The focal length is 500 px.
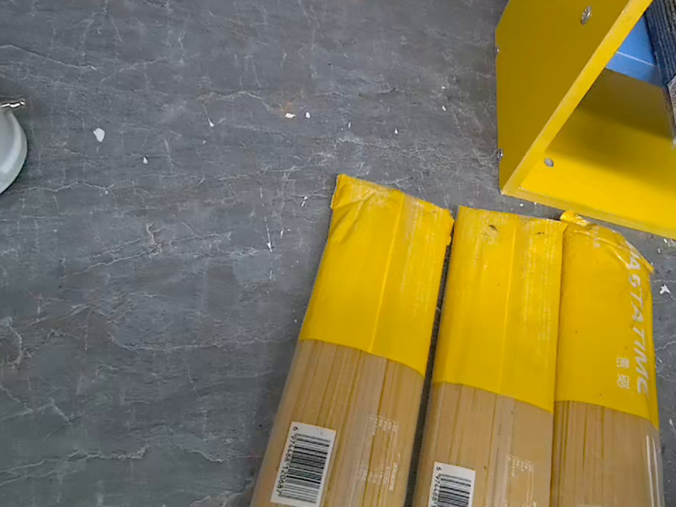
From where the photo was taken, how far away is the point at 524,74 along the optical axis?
0.406m

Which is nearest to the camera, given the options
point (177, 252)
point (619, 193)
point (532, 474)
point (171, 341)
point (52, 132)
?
point (532, 474)

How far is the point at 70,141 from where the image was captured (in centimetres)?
37.1

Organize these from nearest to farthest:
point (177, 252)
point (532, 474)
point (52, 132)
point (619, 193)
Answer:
point (532, 474), point (177, 252), point (52, 132), point (619, 193)

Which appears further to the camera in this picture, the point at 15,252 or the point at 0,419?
the point at 15,252

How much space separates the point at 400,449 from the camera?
0.277 metres

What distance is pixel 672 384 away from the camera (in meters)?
0.352

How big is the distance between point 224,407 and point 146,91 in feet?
0.744

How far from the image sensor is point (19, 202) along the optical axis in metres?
0.345

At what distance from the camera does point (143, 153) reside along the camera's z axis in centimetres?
37.6

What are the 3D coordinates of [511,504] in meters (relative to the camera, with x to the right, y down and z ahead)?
(0.100, 0.134, 0.270)

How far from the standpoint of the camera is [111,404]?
0.296m

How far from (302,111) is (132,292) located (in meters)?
0.183

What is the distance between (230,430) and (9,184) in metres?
0.192

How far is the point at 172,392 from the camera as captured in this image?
0.302 meters

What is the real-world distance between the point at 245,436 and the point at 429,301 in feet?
0.446

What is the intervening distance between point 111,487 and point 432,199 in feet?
0.896

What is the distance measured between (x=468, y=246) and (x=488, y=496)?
16.0cm

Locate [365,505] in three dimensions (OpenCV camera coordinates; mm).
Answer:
(16, 123, 258)

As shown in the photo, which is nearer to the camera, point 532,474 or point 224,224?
point 532,474

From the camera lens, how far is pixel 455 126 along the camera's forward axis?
439 millimetres

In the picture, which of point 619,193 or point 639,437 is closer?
point 639,437

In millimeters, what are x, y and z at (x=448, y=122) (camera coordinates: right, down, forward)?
(102, -108, 441)
